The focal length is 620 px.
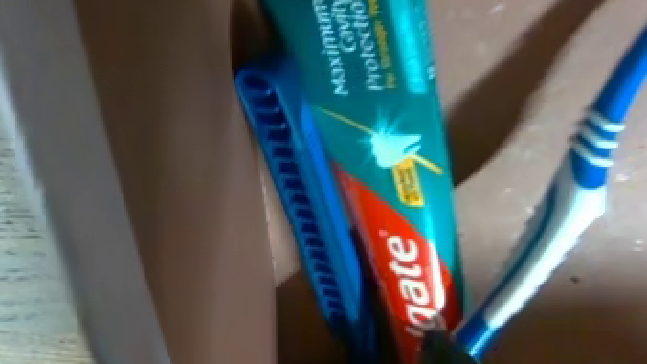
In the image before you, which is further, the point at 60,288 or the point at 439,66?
the point at 60,288

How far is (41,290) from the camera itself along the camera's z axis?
174 millimetres

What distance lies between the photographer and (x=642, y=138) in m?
0.14

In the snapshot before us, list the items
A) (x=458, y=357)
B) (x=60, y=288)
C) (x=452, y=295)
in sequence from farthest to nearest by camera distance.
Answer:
(x=60, y=288) → (x=452, y=295) → (x=458, y=357)

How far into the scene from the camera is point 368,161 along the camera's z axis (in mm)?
131

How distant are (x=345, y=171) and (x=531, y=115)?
4.4 centimetres

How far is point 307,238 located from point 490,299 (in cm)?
4.4

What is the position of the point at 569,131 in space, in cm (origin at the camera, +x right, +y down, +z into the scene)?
(5.6, -1.2, 14.3)

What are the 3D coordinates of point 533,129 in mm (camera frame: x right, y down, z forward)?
(47, -12, 143)

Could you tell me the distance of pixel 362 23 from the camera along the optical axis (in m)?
0.12

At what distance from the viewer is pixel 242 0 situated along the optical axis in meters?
0.12

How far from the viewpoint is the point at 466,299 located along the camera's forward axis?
171 millimetres

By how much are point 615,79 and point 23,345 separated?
177 mm

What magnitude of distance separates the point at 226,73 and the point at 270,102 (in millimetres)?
11

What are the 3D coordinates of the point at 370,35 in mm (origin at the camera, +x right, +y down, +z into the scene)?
(9, -28, 118)

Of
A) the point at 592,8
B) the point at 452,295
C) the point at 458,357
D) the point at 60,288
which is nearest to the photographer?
the point at 458,357

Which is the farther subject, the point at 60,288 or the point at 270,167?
the point at 60,288

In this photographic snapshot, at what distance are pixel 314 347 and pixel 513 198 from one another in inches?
2.80

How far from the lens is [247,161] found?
13.7 centimetres

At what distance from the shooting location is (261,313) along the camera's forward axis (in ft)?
0.49

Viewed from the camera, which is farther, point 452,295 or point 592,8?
point 452,295

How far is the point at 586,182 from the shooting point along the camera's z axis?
0.13 meters

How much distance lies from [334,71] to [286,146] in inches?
0.81
